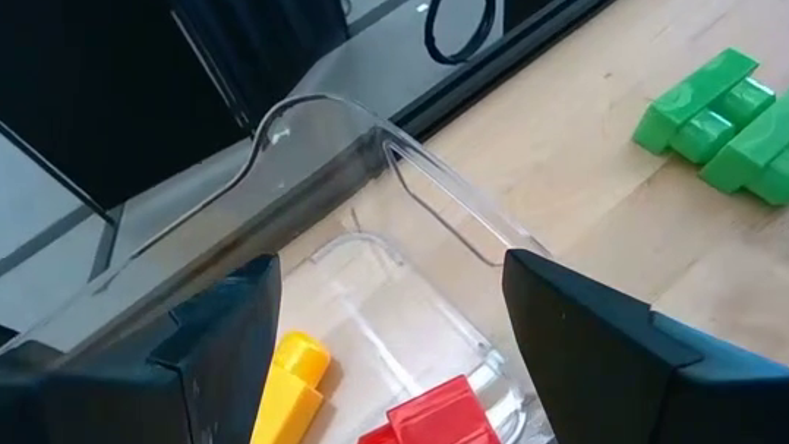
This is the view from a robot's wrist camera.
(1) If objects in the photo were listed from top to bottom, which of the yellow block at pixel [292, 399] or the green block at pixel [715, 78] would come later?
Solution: the yellow block
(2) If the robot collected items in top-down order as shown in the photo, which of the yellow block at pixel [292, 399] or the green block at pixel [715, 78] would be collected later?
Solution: the yellow block
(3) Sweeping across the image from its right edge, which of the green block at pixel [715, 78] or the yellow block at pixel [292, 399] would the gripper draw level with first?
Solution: the green block
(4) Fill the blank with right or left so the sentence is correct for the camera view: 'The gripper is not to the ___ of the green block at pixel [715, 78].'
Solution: right
